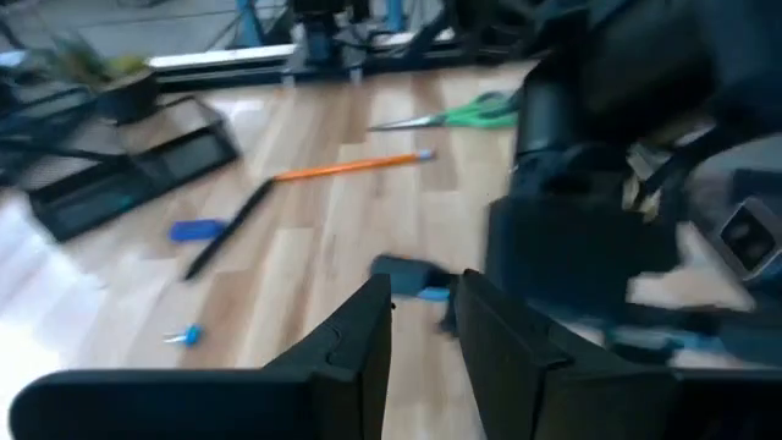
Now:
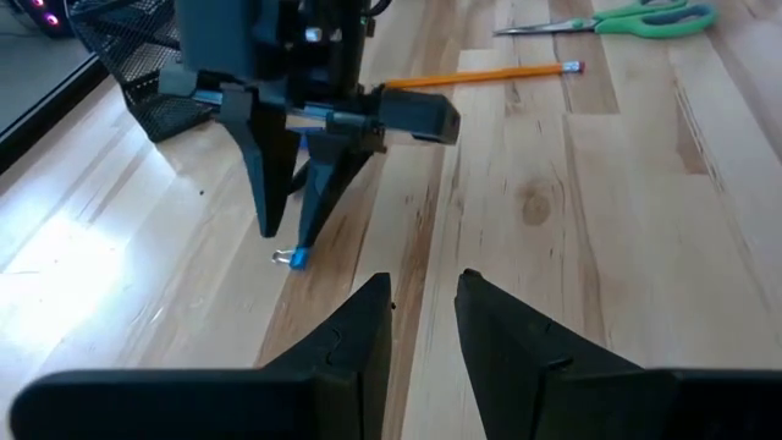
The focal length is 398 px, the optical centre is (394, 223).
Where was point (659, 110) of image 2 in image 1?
[488, 185]
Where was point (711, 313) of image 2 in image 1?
hidden
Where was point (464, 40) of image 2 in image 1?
[344, 136]
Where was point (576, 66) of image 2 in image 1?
[429, 154]
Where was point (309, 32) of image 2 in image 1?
moved
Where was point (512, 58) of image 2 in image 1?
[381, 149]
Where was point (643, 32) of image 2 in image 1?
[479, 124]
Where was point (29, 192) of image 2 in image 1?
out of view
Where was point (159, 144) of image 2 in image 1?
[64, 244]
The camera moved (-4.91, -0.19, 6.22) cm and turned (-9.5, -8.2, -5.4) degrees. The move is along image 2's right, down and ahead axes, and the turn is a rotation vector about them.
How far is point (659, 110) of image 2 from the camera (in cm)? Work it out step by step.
Same point in image 1: (488, 185)
Lens distortion: small
Corrected for the turn = (488, 185) rotated by (9.5, 8.2, 5.4) degrees = (561, 126)
Shift in x = 561 - 659 = -98 px
Pixels from centre = 561 - 394 = 167 px
Depth = (focal length * move right - pixels from centre * move ahead) / shift = (398 * (-4.91) - 167 * 6.22) / (-98) = (-1954.18 - 1038.74) / (-98) = -2992.92 / (-98) = 30.5 cm
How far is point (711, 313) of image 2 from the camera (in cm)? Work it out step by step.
Same point in image 1: hidden, so can't triangulate
Depth: about 20.0 cm
